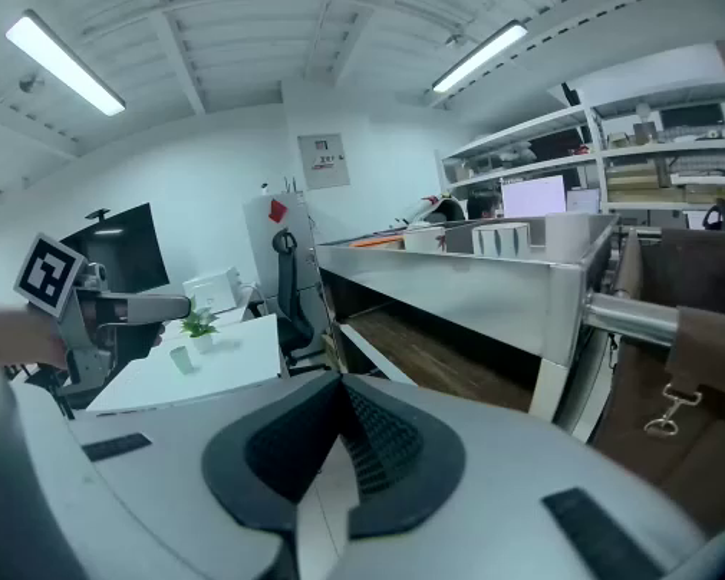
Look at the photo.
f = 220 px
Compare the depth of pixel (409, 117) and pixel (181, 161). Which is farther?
That would be pixel (409, 117).
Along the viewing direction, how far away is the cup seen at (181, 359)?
The cup seen at (181, 359) sits about 2.0 feet away.
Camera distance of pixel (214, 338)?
That's 3.0 feet.
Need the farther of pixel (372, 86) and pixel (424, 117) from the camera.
Pixel (424, 117) is deeper.
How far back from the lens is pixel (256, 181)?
Roughly 6.2 feet.
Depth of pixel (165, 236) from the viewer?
It's 5.4 feet away.
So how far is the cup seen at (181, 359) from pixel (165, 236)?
I'd say 6.1 feet.
